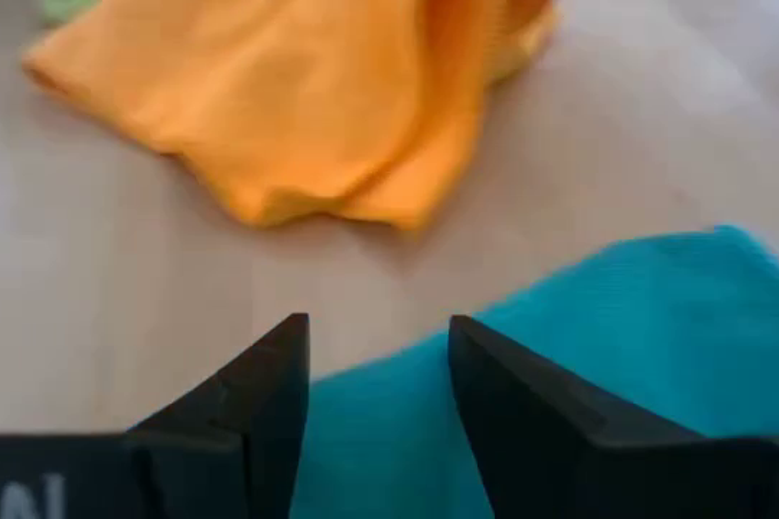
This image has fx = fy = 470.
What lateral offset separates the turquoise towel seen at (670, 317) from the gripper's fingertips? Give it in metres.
right: 0.082

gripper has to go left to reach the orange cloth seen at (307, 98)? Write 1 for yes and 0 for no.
1

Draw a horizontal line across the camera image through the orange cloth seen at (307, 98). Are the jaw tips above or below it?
below

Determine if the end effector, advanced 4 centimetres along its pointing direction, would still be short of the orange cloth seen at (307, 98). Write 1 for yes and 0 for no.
1

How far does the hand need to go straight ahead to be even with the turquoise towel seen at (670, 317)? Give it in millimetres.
24

